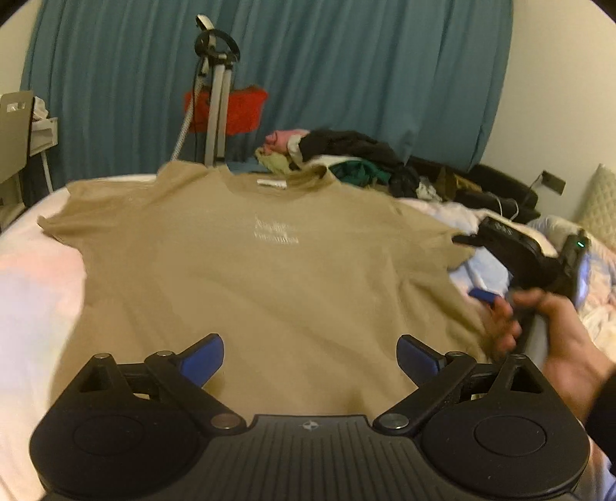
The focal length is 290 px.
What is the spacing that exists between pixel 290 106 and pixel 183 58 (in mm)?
649

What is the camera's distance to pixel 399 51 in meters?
1.21

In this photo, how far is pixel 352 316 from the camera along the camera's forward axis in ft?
0.92

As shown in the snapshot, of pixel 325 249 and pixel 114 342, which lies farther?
pixel 325 249

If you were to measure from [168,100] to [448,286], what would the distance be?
61.37 inches

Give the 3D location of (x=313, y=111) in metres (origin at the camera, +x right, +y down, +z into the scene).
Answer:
(0.026, -0.807, 1.399)

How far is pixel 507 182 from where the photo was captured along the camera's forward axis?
1.36 m

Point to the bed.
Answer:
(34,292)

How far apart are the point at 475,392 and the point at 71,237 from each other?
1.440ft

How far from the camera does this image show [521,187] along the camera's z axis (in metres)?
1.27

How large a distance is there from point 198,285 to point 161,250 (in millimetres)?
77

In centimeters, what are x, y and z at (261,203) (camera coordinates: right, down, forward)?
(-7.4, -9.4, 45.0)

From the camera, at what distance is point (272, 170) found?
122.9 centimetres

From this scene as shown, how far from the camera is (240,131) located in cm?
107.0

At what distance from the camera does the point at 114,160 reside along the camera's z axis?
1.32 meters

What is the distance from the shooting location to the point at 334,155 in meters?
1.14

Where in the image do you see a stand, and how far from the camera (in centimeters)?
(215, 100), 85.3 centimeters

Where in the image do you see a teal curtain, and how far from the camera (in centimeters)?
(385,69), 129.7 centimeters

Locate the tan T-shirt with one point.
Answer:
(246,277)

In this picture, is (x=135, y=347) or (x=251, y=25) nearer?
(x=135, y=347)
